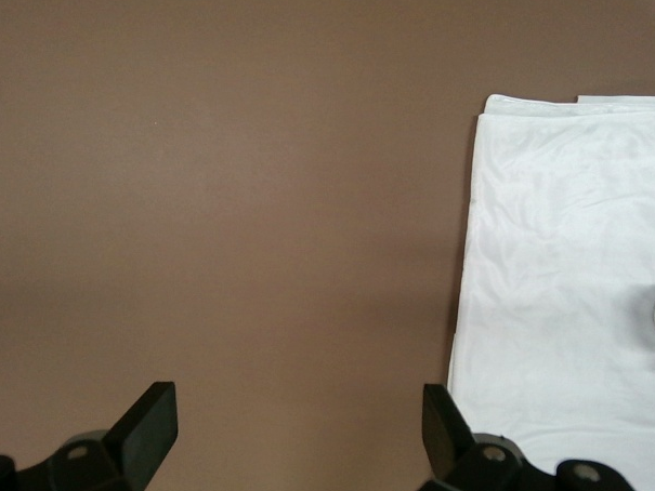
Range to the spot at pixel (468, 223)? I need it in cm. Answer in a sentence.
The z-distance from the camera to the spot at pixel (468, 223) is 57.4 cm.
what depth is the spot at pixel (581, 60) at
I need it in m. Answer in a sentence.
The distance from the camera to the spot at pixel (581, 60) is 0.562 m.
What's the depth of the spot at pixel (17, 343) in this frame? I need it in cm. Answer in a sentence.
The spot at pixel (17, 343) appears at a camera distance of 60.5 cm.
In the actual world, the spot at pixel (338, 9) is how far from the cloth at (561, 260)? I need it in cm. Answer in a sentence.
The distance separating the spot at pixel (338, 9) and the cloth at (561, 260) is roughly 45.7 cm.
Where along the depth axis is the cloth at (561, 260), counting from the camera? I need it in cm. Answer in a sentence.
From the lens, the cloth at (561, 260) is about 58.1 cm away.
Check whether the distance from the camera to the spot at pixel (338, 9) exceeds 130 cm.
no
